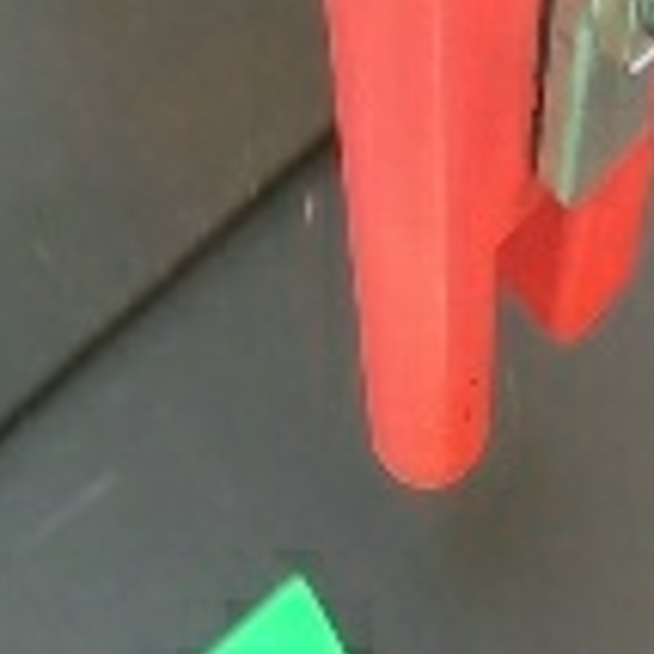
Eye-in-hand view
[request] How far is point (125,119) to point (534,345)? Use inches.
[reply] 5.1 in
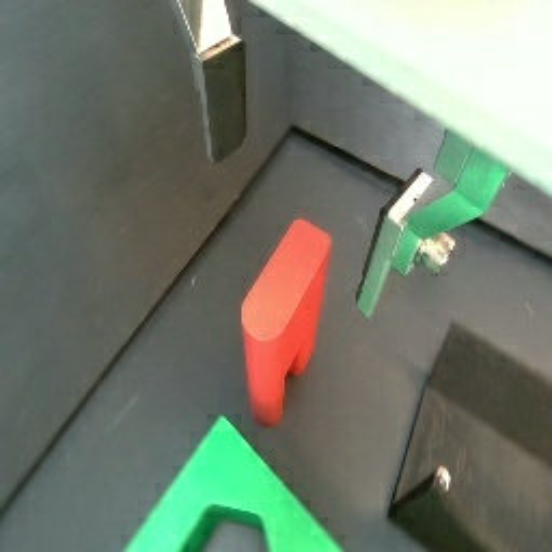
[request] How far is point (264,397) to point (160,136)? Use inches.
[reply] 7.4 in
